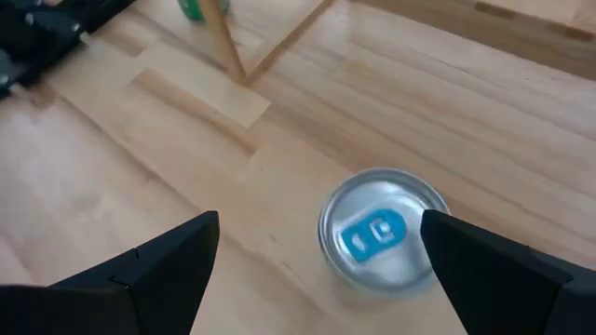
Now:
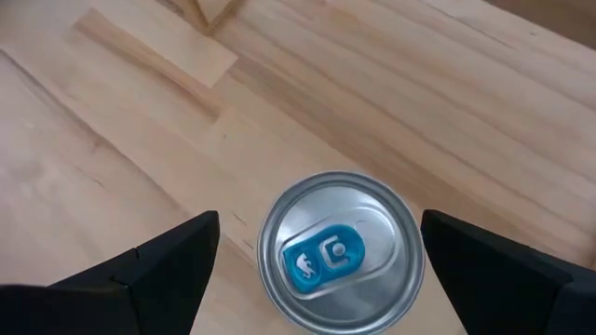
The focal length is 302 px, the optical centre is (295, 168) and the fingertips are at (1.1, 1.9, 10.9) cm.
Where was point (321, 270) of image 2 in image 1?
[372, 243]
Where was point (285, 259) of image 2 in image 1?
[341, 236]
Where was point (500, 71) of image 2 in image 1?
[503, 109]
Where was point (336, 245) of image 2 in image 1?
[382, 224]
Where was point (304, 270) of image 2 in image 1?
[358, 244]
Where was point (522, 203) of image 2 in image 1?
[542, 223]
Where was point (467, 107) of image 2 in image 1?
[479, 140]
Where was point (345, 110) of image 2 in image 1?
[367, 144]
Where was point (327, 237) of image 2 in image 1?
[375, 219]
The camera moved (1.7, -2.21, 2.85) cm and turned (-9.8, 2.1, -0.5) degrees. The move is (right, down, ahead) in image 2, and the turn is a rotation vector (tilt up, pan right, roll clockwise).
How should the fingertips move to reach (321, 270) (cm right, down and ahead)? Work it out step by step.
Same point in image 1: (372, 243)
Lens distortion: small
With the camera's turn undone = (372, 243) rotated by (9.8, -2.1, 0.5) degrees = (358, 190)
Disparity in y = 190 − 270 = -80 px
Pixels from centre = 190 − 168 = 22 px
Depth = (focal length × move down − pixels from centre × move ahead) ÷ disparity = (302 × (-2.21) − 22 × 2.85) ÷ (-80) = (-667.42 − 62.7) ÷ (-80) = -730.12 ÷ (-80) = 9.1 cm
Right of the camera = (x − centre x) × depth ÷ focal length = (321 − 295) × 9.1 ÷ 302 = 0.8 cm
Down from the camera = (y − centre y) × depth ÷ focal length = (270 − 168) × 9.1 ÷ 302 = 3.1 cm
From the fingertips = (right, down, depth) − fingertips = (0.8, 3.1, 9.1) − (1.1, 1.9, 10.9) = (-0.3, 1.2, -1.8) cm
Would the fingertips close on that exact spot? yes
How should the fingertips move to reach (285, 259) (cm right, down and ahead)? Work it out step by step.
Same point in image 1: (341, 236)
Lens distortion: small
With the camera's turn undone = (341, 236) rotated by (9.8, -2.1, 0.5) degrees = (328, 183)
Disparity in y = 183 − 259 = -76 px
Pixels from centre = 183 − 168 = 15 px
Depth = (focal length × move down − pixels from centre × move ahead) ÷ disparity = (302 × (-2.21) − 15 × 2.85) ÷ (-76) = (-667.42 − 42.75) ÷ (-76) = -710.17 ÷ (-76) = 9.3 cm
Right of the camera = (x − centre x) × depth ÷ focal length = (285 − 295) × 9.3 ÷ 302 = -0.3 cm
Down from the camera = (y − centre y) × depth ÷ focal length = (259 − 168) × 9.3 ÷ 302 = 2.8 cm
From the fingertips = (right, down, depth) − fingertips = (-0.3, 2.8, 9.3) − (1.1, 1.9, 10.9) = (-1.4, 0.9, -1.6) cm
Would the fingertips close on that exact spot? yes
